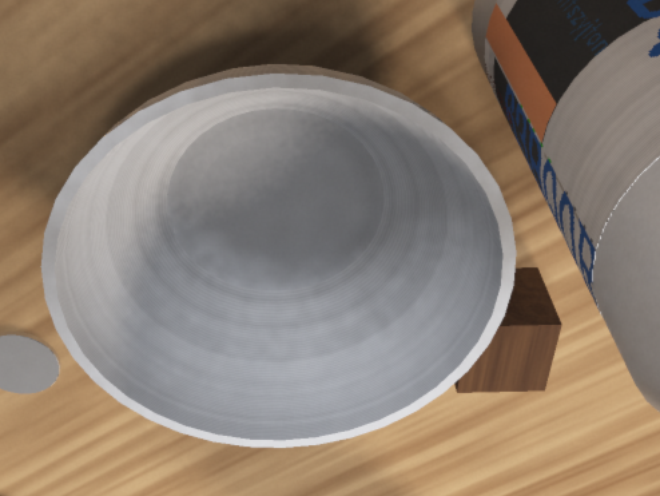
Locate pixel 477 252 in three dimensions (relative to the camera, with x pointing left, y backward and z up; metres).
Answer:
(-0.036, -0.214, -0.001)

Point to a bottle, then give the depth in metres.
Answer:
(640,146), 0.129 metres

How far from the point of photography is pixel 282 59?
212mm

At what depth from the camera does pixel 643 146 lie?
128 millimetres

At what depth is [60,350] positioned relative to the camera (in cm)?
26.2

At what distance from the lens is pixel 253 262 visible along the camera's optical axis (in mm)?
242

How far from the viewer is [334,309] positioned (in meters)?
0.247

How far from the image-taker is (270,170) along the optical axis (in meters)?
0.225

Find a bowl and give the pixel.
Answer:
(278, 257)

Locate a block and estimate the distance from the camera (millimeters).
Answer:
(519, 341), 238 millimeters

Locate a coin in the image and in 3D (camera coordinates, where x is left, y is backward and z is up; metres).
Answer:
[19,362], at (0.096, -0.261, -0.035)

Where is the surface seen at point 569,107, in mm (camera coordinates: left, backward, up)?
(-40, -150, 23)

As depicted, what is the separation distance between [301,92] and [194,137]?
0.030m

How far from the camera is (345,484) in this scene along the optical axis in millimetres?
309

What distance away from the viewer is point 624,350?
12.7cm
